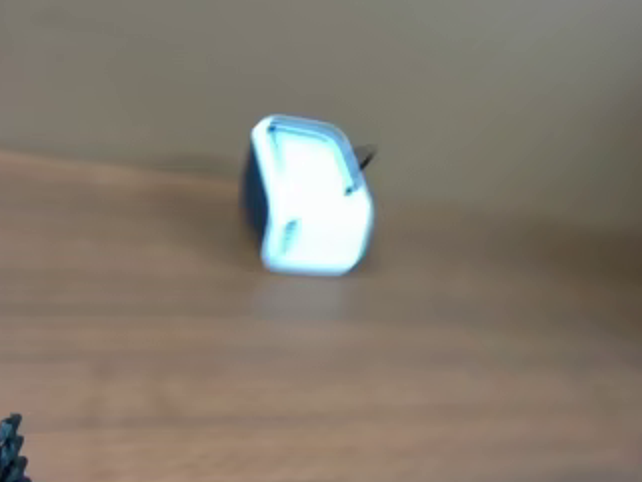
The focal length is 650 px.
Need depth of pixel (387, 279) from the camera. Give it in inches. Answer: 22.7
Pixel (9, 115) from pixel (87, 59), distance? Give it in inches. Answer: 3.3
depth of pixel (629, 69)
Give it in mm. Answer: 763
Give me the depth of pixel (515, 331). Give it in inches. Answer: 22.3
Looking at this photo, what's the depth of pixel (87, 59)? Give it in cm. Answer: 56.7
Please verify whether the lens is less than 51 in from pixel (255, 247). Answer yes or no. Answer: yes
